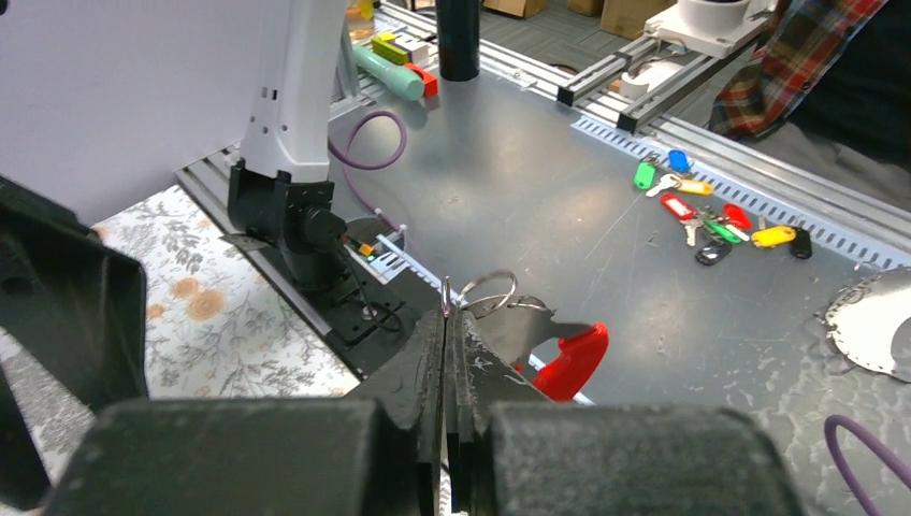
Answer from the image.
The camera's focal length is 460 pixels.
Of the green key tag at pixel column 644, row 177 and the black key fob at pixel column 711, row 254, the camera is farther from the green key tag.
